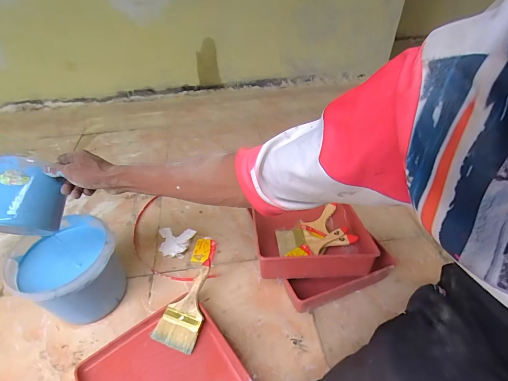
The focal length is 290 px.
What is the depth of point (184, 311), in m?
0.67
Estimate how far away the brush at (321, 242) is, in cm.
72.9
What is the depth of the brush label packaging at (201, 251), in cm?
84.9
